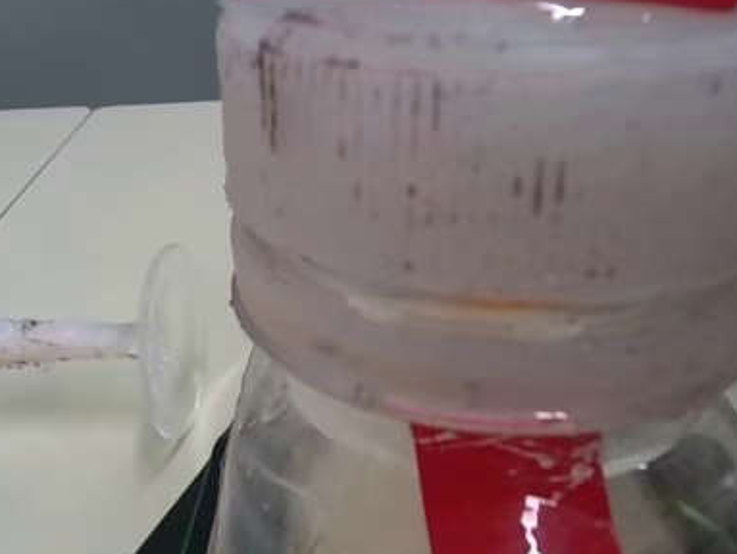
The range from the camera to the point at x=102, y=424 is 28.4cm.
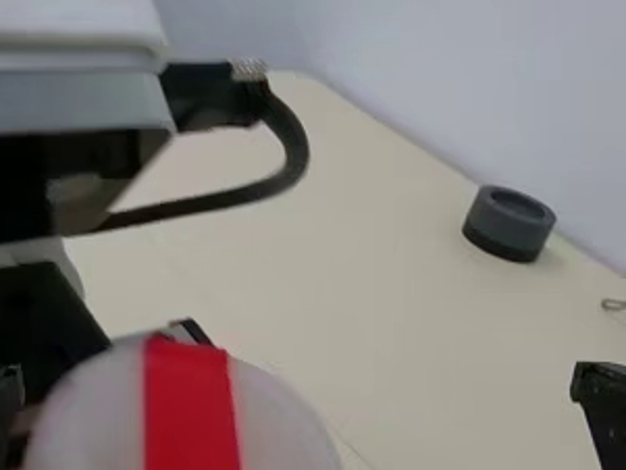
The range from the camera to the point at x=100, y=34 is 12.3cm.
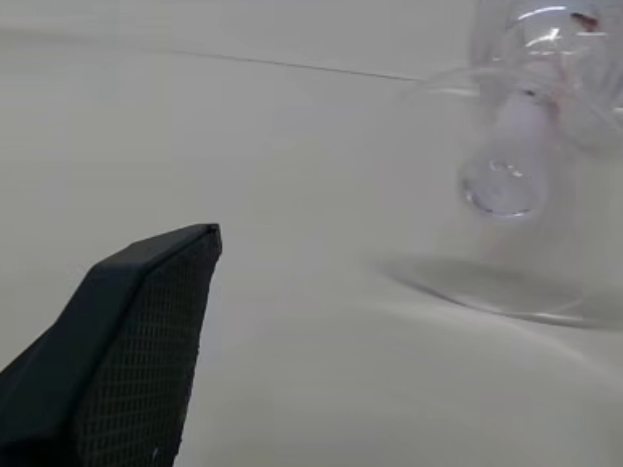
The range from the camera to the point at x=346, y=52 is 33.2cm.
